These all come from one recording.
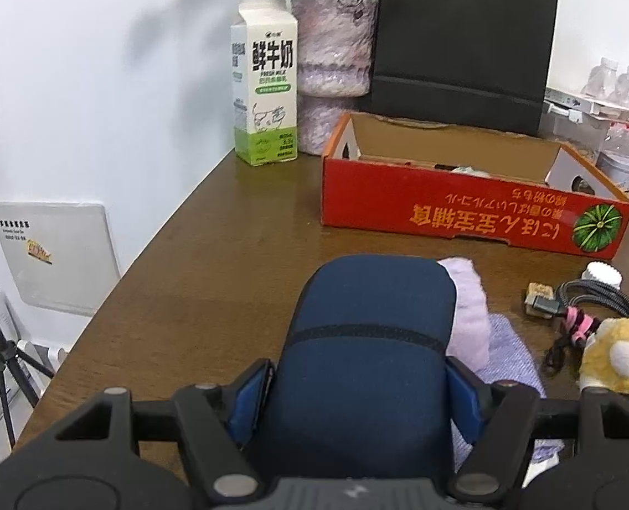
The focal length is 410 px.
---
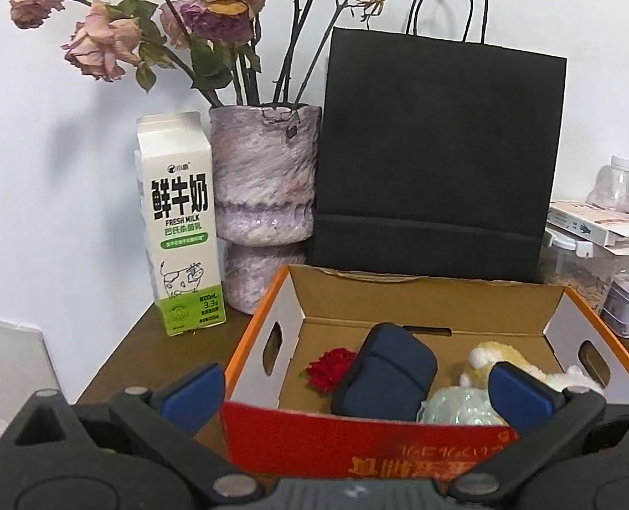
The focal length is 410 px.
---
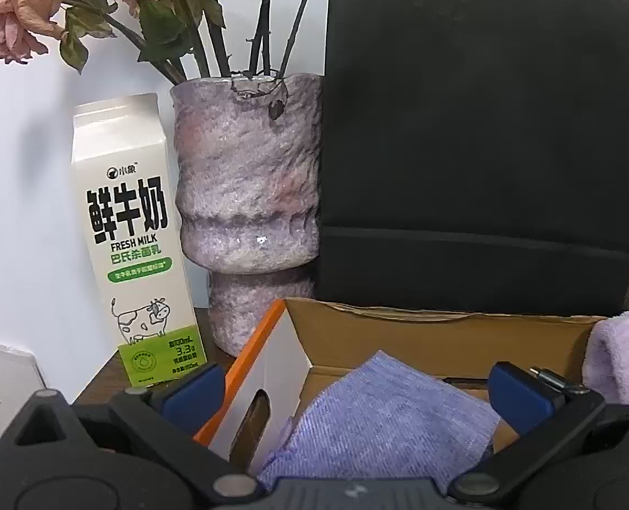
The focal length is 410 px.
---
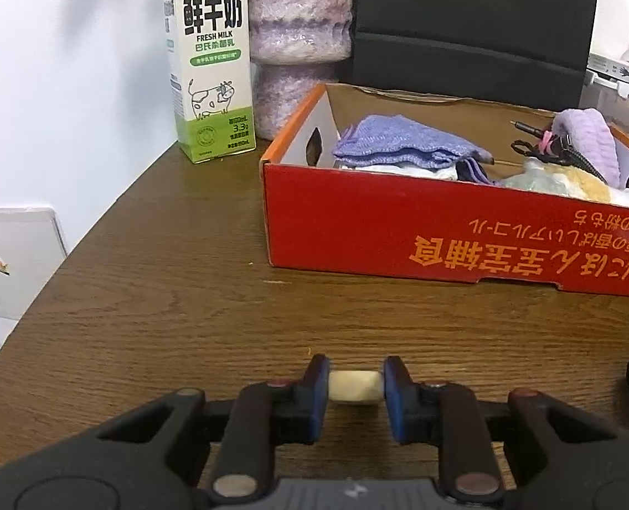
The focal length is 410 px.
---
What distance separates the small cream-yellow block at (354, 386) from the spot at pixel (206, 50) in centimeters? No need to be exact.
Straight line: 34cm.
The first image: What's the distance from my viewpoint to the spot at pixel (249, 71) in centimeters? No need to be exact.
Close to 49cm.
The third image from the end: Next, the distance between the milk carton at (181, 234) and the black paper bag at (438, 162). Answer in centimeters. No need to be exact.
It comes to 27cm.
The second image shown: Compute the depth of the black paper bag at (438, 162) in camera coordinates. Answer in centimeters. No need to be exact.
It's about 40cm away.
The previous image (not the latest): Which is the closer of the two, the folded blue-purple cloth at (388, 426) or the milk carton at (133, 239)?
The folded blue-purple cloth is the nearer one.
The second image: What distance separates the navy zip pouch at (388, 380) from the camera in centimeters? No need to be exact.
31cm, roughly.
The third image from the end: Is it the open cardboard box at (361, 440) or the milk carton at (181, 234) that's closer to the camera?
Closer: the open cardboard box
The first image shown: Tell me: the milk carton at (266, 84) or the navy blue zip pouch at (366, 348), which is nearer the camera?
Going with the navy blue zip pouch.
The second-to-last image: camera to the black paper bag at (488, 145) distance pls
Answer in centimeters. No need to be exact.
About 26cm from the camera.
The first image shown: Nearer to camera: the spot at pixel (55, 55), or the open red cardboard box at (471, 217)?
The open red cardboard box at (471, 217) is closer to the camera.
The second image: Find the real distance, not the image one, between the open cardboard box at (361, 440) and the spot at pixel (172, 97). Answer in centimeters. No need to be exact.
About 48cm, straight-line.
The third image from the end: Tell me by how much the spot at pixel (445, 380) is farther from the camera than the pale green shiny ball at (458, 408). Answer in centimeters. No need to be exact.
I'd say 12cm.
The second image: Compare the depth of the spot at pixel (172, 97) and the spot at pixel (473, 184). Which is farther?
The spot at pixel (172, 97) is the more distant one.
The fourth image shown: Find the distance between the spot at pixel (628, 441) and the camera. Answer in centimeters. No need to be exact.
The camera is 6cm from the spot at pixel (628, 441).
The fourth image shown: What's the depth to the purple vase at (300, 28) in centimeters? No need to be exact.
Somewhere near 36cm.
